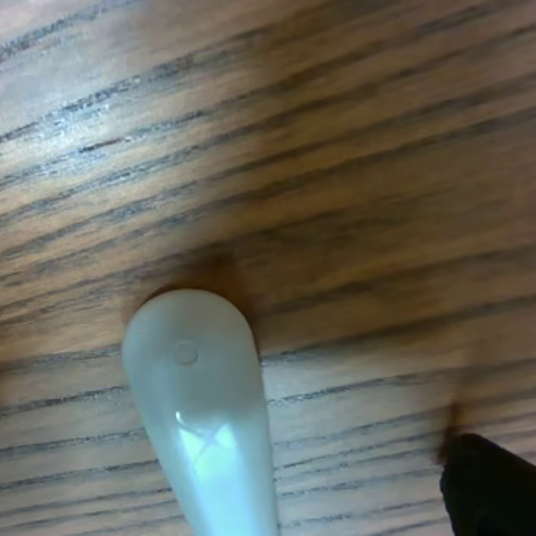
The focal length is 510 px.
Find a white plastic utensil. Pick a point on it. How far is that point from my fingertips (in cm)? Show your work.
Where the fingertips would meet: at (195, 464), depth ~ 9.5 cm
White plastic utensil: at (189, 349), depth ~ 8.2 cm
Forward = object depth - fingertip depth = 8.2 - 9.5 = -1.3 cm
Right of the fingertips ~ -0.1 cm
Down from the fingertips ~ -2.3 cm
Distance = sqrt(forward**2 + right**2 + down**2) = sqrt((-1.3)**2 + (-0.1)**2 + (-2.3)**2) = 2.6 cm
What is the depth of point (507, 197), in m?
0.08
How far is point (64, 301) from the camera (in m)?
0.09
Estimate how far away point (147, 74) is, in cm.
7.1
